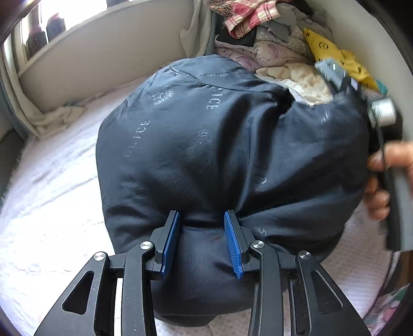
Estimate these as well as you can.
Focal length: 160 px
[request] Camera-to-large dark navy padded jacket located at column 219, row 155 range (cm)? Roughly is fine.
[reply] 12 cm
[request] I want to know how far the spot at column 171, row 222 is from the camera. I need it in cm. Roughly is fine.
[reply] 10 cm
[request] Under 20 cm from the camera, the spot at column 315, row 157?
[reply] Yes
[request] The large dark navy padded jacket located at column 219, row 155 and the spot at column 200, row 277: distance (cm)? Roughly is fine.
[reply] 9 cm
